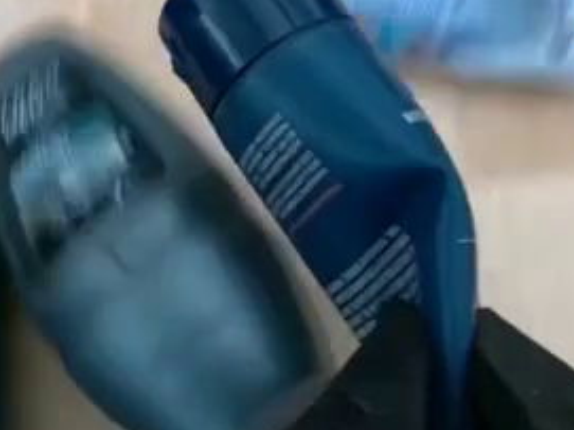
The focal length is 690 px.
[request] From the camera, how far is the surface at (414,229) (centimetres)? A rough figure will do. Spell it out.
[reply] Nine centimetres
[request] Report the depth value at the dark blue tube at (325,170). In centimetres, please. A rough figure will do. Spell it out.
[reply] Ten centimetres
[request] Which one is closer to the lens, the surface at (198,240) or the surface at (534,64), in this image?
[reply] The surface at (198,240)
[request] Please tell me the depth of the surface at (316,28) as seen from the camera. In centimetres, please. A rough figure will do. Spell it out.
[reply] Ten centimetres
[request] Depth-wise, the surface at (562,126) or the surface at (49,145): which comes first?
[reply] The surface at (49,145)
